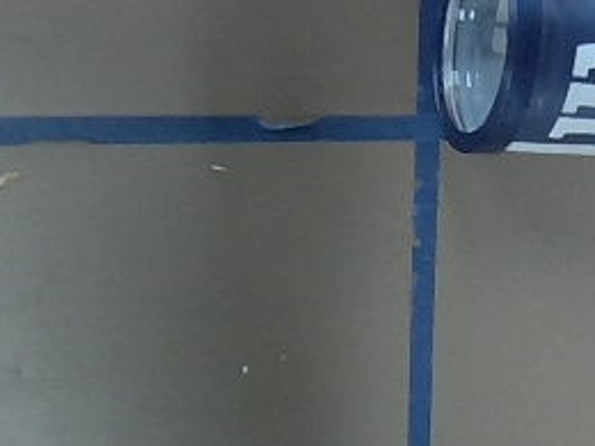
How far is the spot at column 124, row 335 from the spot at column 268, row 444? (in centimetres) Answer: 7.1 cm.
From this vantage point, how far off is the spot at column 268, row 444? (in centimetres) Answer: 42.3 cm.
From where this photo was taken, how far away is the spot at column 124, row 335? (in centimetres) Answer: 40.5 cm.
How far is the spot at column 312, row 21 from where the picture was taken? (in centimetres) Answer: 39.6 cm.
In this image, is the spot at column 104, row 131 over 17 cm away from the camera? (yes/no) Answer: Yes.
Can you tell how far the spot at column 127, row 35 is from the camera? (in centimetres) Answer: 38.6 cm.
what is distance of the spot at column 307, row 108 to the camera
(in centimetres) Answer: 40.2 cm.
Tell me the distance from the viewpoint to the spot at column 53, row 444. (in centimetres) Answer: 40.8 cm.
